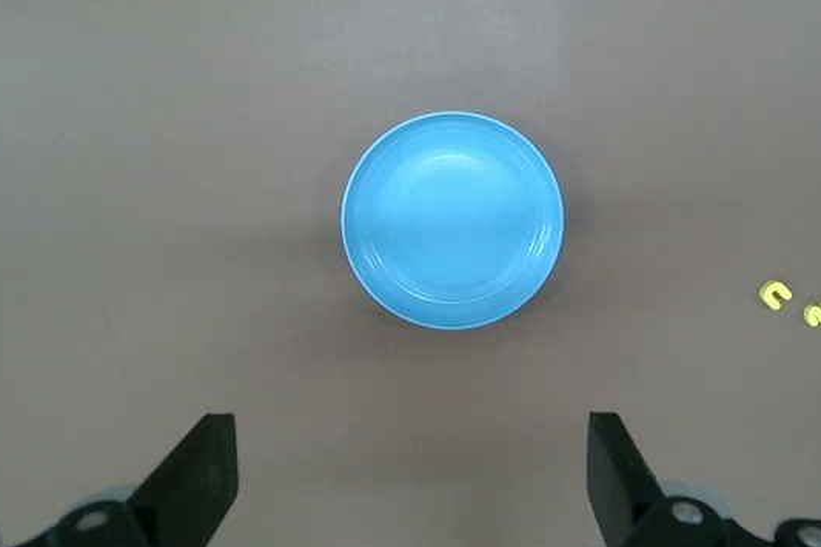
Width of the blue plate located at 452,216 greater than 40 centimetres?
No
